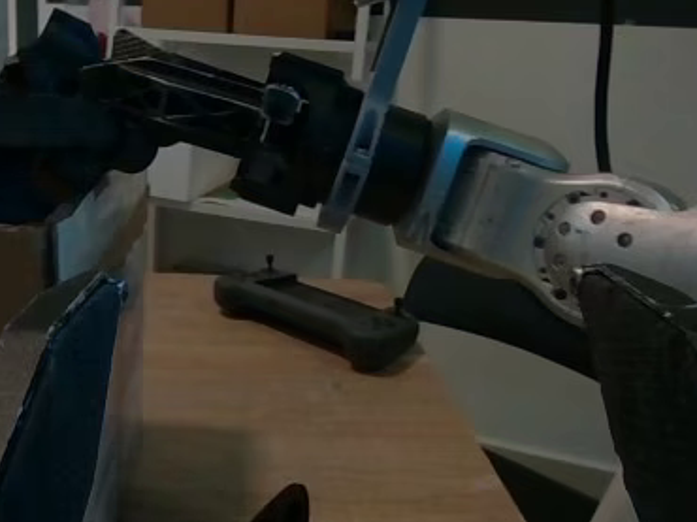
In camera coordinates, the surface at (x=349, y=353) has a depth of 65.5 cm.
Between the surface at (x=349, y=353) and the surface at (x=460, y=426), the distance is 12.3 cm.
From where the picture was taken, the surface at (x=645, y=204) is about 28.6 cm away.
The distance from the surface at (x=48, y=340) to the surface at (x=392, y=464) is 45.0 cm.
